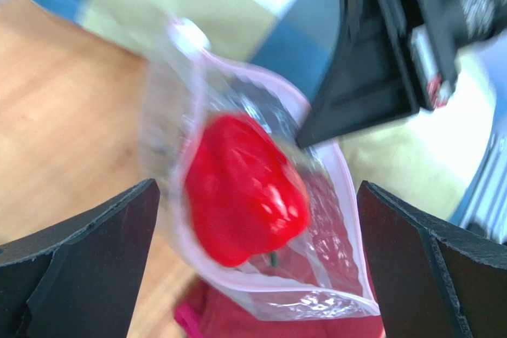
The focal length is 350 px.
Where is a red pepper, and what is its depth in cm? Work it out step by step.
Position in the image: (246, 192)
Edges: (202, 134), (275, 250)
Apparent size = √((275 - 202)² + (250 - 134)²) = 137 px
Real size ≈ 8.2 cm
Distance from the camera = focal length · real size / apparent size = 350 · 8.2 / 137 = 20.9 cm
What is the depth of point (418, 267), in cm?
9.2
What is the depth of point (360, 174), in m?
0.50
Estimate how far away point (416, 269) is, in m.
0.09
